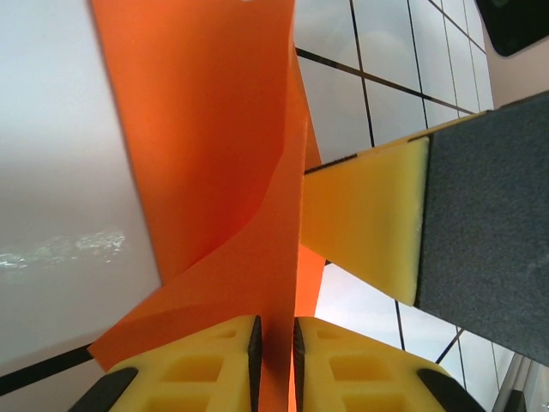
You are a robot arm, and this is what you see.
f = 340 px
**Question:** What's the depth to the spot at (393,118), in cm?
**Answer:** ~23.1 cm.

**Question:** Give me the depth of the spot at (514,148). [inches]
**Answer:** ~2.6 in.

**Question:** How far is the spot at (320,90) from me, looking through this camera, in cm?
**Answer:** ~17.1 cm.

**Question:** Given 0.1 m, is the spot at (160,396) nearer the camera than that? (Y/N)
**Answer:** Y.

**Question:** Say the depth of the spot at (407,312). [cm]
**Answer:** ~21.5 cm.

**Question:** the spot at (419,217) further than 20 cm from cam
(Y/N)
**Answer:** N.

